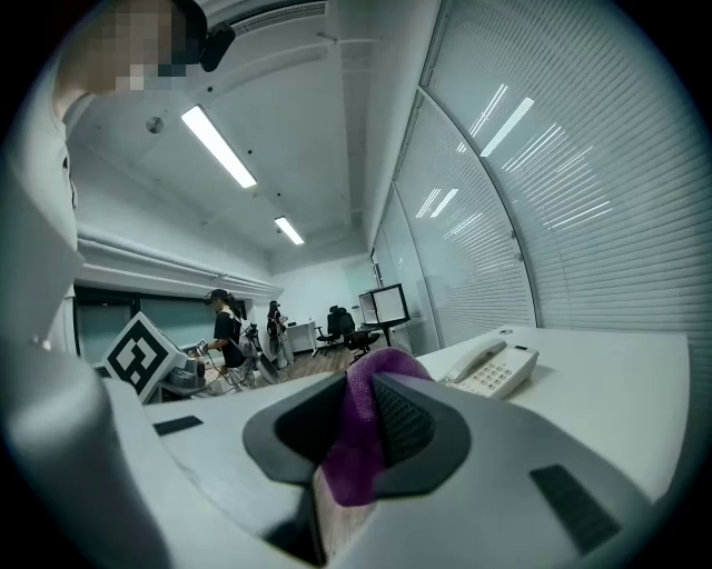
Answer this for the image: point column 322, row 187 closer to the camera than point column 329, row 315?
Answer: Yes
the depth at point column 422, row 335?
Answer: 2.07 m
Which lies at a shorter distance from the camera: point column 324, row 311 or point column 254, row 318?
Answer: Point column 254, row 318
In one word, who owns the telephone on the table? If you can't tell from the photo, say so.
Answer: Unknown
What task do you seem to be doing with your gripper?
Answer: I seem to be gripping or handling a purple cloth at the white table, perhaps to wipe something.
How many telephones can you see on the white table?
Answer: Just one
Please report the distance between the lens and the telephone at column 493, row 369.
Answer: 0.33 m
